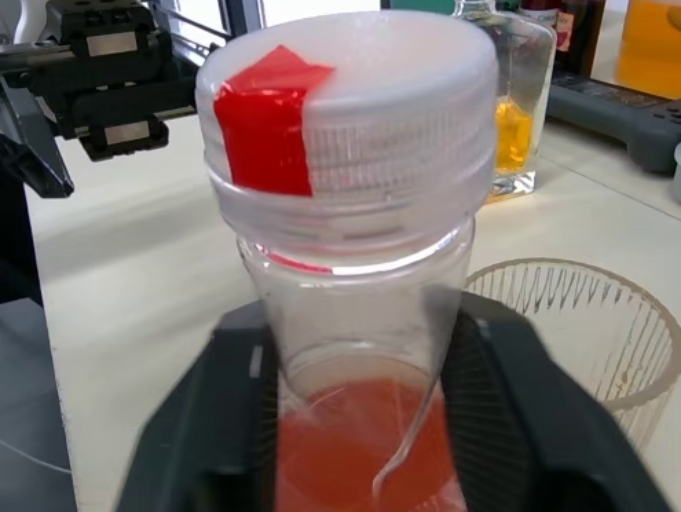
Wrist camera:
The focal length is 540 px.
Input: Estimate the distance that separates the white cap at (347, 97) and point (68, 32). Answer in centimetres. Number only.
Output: 18.5
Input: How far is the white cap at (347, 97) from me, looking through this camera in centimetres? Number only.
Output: 5.9
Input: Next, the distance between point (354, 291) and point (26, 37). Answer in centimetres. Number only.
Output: 21.3
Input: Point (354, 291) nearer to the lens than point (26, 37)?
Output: yes
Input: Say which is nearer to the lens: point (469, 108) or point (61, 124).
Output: point (469, 108)
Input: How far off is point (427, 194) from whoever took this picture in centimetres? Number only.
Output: 6.7
